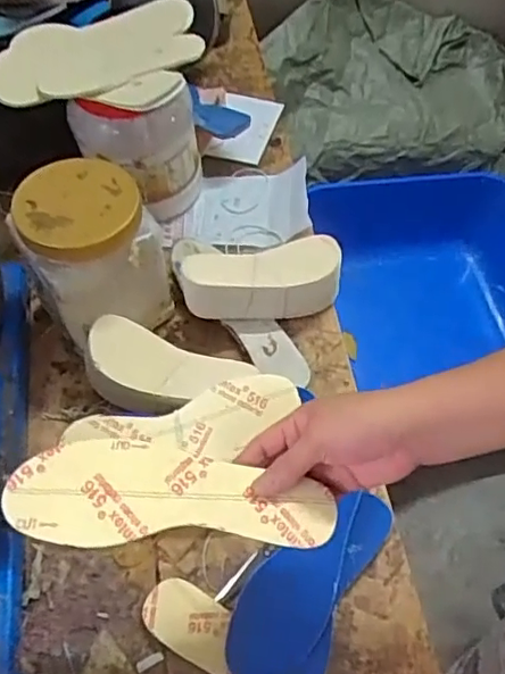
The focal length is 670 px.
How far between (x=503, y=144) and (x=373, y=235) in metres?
0.374

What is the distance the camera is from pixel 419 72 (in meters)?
1.471

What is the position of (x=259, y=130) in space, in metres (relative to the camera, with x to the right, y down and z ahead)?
(0.011, -0.292, 0.950)

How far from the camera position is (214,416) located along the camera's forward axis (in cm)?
60.8

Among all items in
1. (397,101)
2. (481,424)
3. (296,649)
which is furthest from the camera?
(397,101)

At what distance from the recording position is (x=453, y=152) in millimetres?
1462

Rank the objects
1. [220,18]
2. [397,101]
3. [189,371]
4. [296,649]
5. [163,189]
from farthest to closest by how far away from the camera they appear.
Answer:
[397,101]
[220,18]
[163,189]
[189,371]
[296,649]

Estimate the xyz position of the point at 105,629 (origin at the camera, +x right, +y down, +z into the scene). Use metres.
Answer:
(-0.131, 0.261, 0.594)

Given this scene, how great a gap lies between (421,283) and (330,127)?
41.7 centimetres

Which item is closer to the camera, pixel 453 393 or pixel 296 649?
pixel 453 393

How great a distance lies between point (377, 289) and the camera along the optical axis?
1.504m

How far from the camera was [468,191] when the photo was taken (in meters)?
1.514

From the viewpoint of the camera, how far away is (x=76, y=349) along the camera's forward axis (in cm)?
75.3

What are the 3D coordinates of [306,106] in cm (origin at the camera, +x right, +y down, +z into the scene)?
(11.4, -47.9, 139.5)

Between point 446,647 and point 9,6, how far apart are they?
1.326 m

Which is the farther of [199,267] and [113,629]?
[199,267]

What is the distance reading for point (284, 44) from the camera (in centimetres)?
131.0

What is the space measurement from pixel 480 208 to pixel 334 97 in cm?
43.1

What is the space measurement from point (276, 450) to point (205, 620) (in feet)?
0.648

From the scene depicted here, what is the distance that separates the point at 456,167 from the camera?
1487mm

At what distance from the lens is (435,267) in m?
1.550

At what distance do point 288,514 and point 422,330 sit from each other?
1.110 metres
